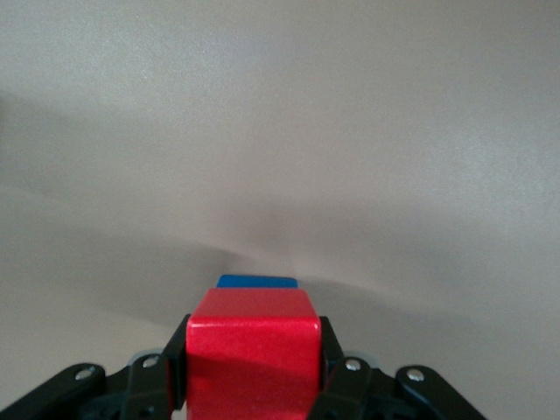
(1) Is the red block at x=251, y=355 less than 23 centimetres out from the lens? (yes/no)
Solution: yes
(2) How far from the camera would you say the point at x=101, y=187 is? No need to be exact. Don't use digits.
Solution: twenty centimetres
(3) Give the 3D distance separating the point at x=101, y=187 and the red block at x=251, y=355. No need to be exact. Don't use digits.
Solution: fourteen centimetres
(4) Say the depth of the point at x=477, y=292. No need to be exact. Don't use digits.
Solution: twenty-two centimetres
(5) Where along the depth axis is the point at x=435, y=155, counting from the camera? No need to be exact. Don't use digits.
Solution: twenty centimetres
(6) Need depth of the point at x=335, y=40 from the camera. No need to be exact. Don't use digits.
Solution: nineteen centimetres
